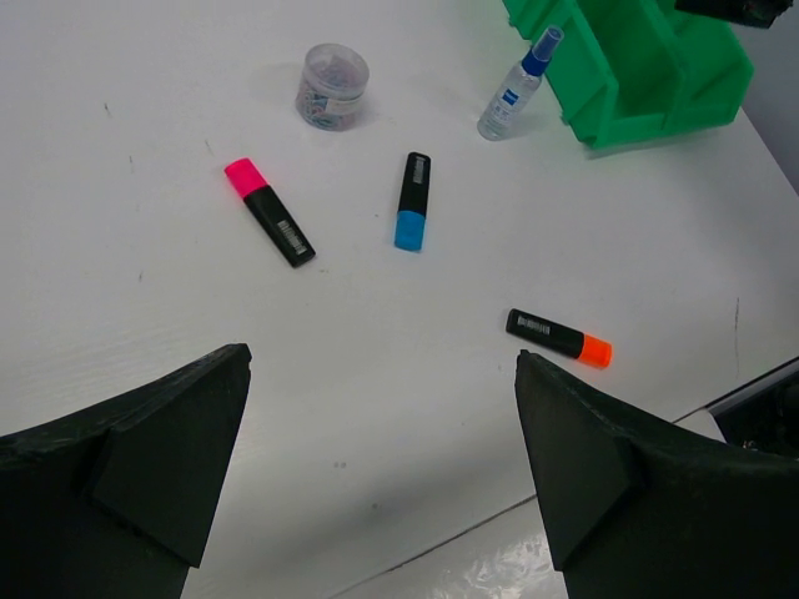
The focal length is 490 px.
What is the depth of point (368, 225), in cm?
45.1
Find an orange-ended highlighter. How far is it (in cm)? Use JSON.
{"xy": [558, 337], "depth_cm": 45.1}
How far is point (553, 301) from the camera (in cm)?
48.2
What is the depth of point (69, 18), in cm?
43.4
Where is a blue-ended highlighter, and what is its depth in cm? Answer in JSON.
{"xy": [412, 201], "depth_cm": 45.7}
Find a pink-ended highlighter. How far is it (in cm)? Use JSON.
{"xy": [269, 210], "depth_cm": 41.0}
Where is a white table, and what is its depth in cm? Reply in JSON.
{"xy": [149, 325], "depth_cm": 36.6}
